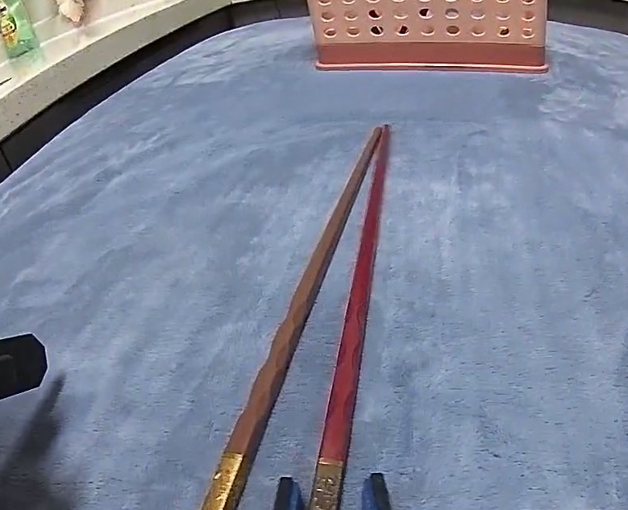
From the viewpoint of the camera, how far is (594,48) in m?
0.40

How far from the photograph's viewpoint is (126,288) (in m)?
0.20

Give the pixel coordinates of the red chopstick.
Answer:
(354, 313)

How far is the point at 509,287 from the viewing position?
0.547 ft

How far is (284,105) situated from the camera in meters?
0.34

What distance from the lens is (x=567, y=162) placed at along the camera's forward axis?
230mm

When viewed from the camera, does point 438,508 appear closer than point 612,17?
Yes

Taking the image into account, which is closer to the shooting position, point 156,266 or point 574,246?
point 574,246

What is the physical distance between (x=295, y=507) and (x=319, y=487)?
0.02 m

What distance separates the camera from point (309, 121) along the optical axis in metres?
0.30

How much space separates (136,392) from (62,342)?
0.05 meters

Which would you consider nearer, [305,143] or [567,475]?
[567,475]

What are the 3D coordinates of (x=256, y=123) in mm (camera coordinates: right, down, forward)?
(-37, -86, 315)

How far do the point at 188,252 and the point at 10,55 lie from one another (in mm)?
1043

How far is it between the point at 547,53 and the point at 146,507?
445mm

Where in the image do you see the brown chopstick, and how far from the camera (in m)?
(297, 313), 0.171 m

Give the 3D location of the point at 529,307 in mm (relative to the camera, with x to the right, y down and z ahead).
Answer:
(73, 15, 158)

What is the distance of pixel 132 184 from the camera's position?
11.12 inches

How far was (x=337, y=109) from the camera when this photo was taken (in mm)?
314

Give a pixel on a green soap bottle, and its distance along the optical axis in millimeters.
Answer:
(11, 16), 854 millimeters
